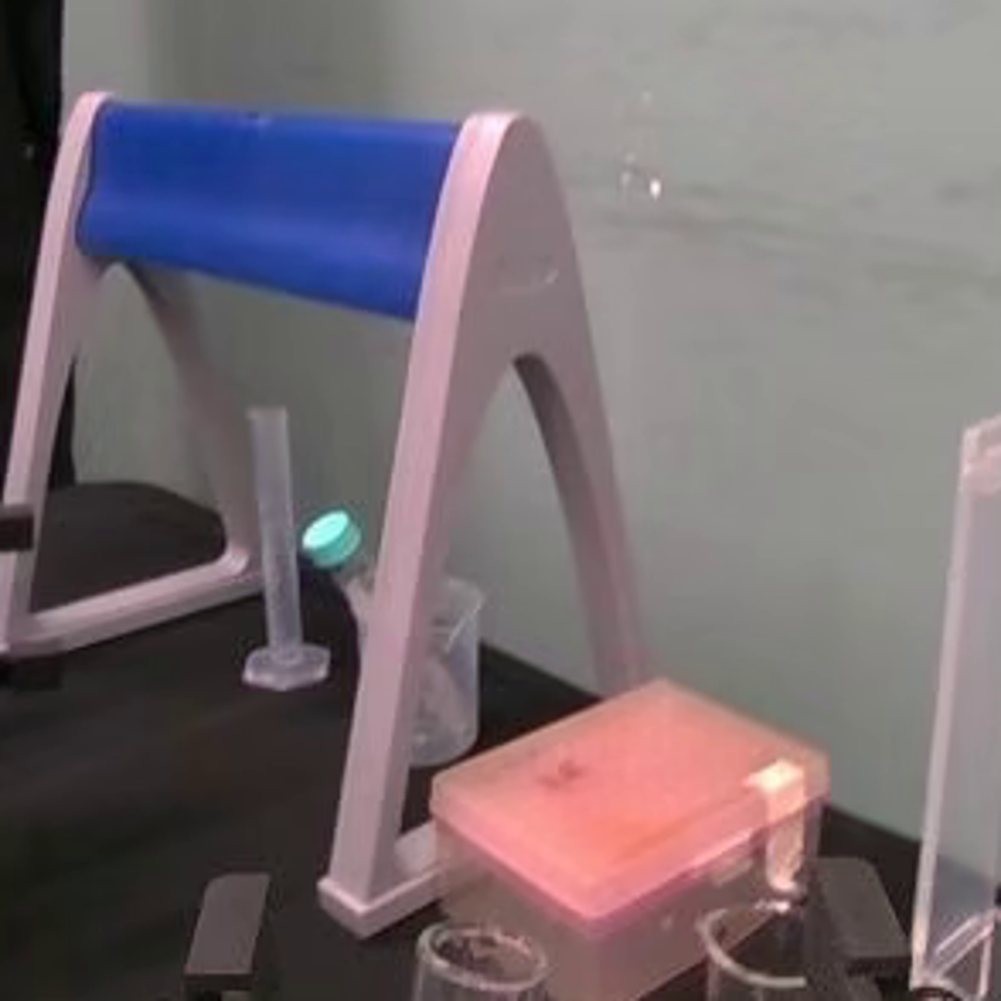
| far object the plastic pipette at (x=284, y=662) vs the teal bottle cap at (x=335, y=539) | The plastic pipette. |
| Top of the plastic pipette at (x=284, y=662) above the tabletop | 0.127 m. |
